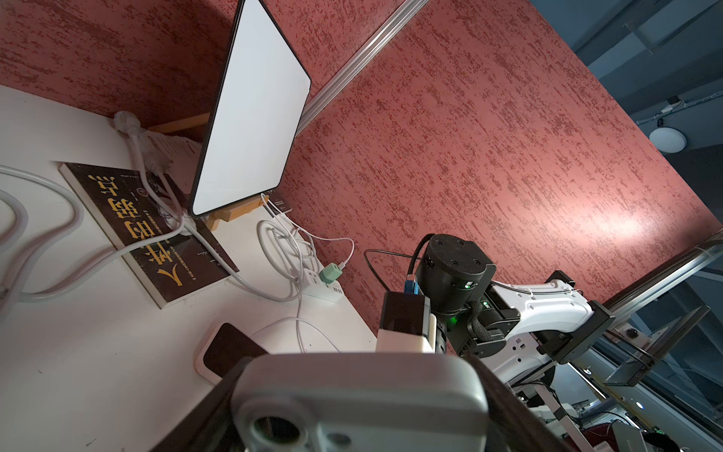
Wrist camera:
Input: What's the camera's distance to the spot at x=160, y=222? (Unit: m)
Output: About 0.370 meters from the camera.
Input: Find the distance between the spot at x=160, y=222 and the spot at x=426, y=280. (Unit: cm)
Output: They're about 37.9 centimeters apart.
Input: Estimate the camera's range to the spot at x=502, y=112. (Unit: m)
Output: I'd say 0.748 meters.
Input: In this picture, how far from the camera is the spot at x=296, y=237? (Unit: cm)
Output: It's roughly 73.6 centimeters from the lens.
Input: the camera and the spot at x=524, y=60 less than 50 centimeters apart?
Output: no
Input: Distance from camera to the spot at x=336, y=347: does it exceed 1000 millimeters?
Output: no
